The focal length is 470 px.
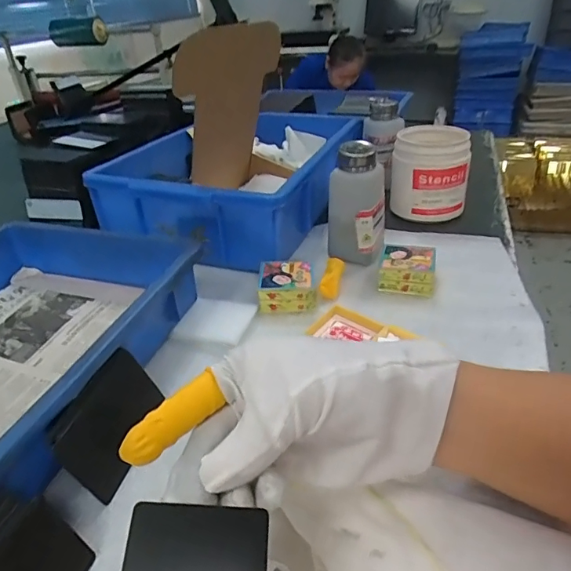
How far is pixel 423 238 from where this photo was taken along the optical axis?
57.6 cm

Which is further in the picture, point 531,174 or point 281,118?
point 531,174

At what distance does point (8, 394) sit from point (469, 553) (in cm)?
34.7

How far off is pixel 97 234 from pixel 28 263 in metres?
0.112

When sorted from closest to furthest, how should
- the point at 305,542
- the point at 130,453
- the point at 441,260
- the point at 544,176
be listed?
the point at 130,453
the point at 305,542
the point at 441,260
the point at 544,176

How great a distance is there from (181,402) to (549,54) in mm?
2667

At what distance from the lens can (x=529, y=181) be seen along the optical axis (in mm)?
2250

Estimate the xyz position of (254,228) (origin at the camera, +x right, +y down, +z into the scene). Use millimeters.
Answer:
(-32, -59, 489)

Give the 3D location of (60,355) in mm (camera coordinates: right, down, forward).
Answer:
(-194, 61, 409)

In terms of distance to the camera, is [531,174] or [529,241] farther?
[531,174]

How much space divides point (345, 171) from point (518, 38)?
220.4 cm

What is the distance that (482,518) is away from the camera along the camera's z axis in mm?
266

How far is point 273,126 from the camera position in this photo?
748 millimetres

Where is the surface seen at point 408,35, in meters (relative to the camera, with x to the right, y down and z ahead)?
(0.599, -1.219, 2.311)

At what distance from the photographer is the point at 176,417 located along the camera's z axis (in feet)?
0.717

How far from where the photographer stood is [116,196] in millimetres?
522

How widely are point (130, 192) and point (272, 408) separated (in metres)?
0.377

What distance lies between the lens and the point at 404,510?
0.265 metres

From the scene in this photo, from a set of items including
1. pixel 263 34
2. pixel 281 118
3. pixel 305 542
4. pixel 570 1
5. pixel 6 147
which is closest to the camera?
pixel 305 542

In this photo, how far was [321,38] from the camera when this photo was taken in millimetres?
2277

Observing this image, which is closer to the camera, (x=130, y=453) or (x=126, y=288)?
(x=130, y=453)

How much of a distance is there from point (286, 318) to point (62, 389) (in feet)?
0.692

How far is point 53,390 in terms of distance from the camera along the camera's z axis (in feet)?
0.978
